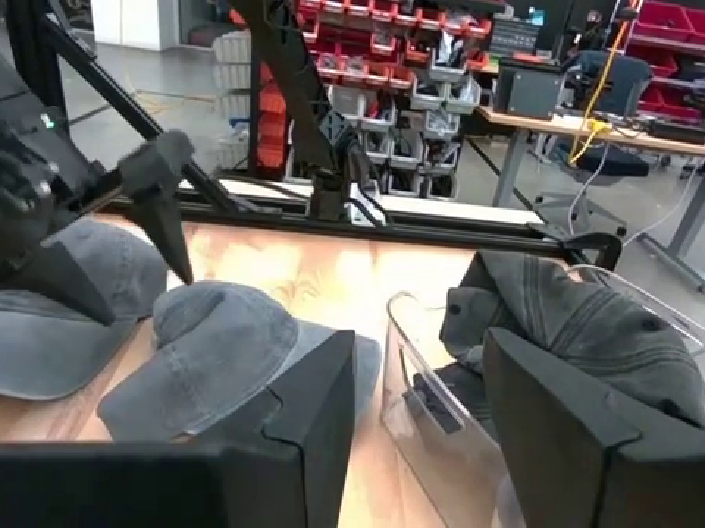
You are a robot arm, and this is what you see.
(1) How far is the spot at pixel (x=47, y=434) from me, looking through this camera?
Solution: 0.34 metres
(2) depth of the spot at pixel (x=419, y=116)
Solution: 2.18 metres
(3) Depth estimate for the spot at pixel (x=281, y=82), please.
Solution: 0.52 metres
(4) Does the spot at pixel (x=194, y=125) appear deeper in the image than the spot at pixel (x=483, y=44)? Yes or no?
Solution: Yes
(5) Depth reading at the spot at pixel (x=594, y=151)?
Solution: 2.37 metres
